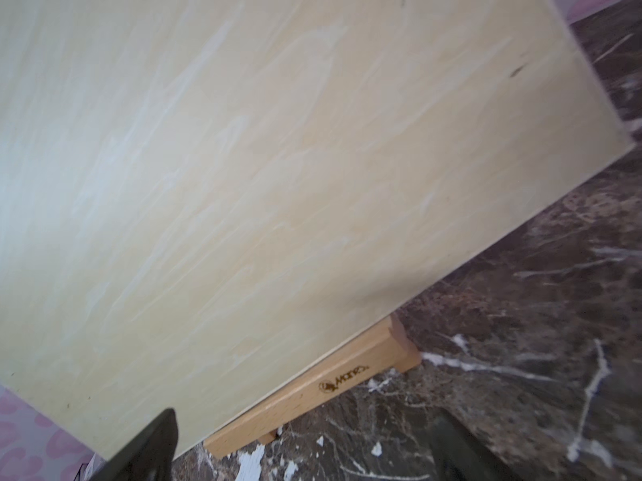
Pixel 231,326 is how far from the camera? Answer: The camera is 17.7 centimetres from pixel 231,326.
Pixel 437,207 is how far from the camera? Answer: The camera is 14.8 centimetres from pixel 437,207.
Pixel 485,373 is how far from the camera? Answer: The camera is 17.1 centimetres from pixel 485,373.
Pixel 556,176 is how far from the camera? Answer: The camera is 13.9 centimetres from pixel 556,176.
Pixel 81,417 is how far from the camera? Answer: The camera is 20.3 centimetres from pixel 81,417.
